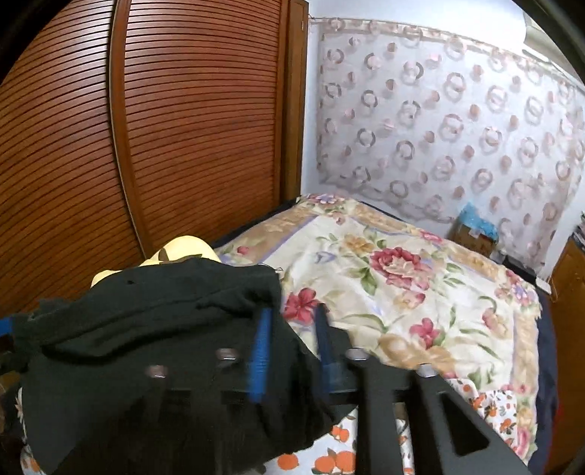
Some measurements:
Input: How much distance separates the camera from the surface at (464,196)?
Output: Close to 113.1 cm.
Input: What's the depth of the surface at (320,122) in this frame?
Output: Maybe 150.0 cm.
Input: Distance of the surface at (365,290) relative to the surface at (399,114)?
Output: roughly 114.0 cm
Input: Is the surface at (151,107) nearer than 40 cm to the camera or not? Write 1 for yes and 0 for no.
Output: 0
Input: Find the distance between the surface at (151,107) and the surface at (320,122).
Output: My estimate is 118.1 cm.
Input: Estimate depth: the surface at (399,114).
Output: Close to 117.0 cm.
